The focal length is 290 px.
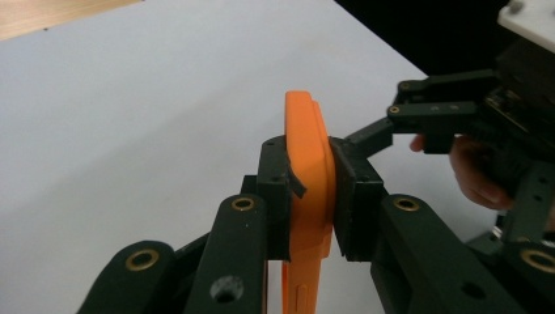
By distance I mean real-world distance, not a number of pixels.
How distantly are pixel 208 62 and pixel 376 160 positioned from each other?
22.5 cm

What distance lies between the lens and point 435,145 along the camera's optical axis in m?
0.186

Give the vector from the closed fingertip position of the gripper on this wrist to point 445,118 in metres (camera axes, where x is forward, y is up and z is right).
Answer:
(0.059, 0.025, 0.091)

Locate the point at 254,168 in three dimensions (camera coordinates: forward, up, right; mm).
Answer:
(276, -11, -22)

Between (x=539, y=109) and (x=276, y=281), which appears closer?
(x=539, y=109)

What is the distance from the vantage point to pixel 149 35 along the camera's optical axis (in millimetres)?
315

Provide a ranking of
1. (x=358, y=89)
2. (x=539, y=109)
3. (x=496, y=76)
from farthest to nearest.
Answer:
1. (x=358, y=89)
2. (x=496, y=76)
3. (x=539, y=109)

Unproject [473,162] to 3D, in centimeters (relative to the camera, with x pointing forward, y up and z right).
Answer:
(19.5, -0.4, 13.5)

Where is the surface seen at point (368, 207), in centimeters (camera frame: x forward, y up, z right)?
(7.8, -1.4, 2.5)

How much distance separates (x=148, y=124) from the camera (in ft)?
0.860

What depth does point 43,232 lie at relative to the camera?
196 millimetres

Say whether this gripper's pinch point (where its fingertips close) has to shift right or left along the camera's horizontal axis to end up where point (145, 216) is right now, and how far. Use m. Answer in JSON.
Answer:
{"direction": "left", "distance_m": 0.114}

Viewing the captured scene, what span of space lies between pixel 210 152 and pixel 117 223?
0.097m

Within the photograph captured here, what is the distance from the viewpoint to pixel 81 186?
0.716ft

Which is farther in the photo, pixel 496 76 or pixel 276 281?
pixel 276 281

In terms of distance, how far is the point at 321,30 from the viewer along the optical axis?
0.433 meters

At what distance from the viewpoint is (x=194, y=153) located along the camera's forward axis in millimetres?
263

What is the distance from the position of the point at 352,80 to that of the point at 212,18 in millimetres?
204

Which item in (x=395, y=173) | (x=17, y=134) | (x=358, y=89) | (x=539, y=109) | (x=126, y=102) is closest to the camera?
(x=539, y=109)

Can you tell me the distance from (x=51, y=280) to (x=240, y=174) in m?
0.155

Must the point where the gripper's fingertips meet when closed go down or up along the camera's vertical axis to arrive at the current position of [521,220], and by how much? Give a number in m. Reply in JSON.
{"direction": "down", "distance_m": 0.027}

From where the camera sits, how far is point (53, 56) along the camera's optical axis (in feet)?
0.866

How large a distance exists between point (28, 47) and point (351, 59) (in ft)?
1.242

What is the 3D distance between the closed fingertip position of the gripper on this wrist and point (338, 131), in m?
0.237

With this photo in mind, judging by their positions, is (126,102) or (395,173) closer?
(126,102)

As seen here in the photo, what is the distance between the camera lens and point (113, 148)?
0.790ft

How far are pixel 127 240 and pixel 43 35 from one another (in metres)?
0.220
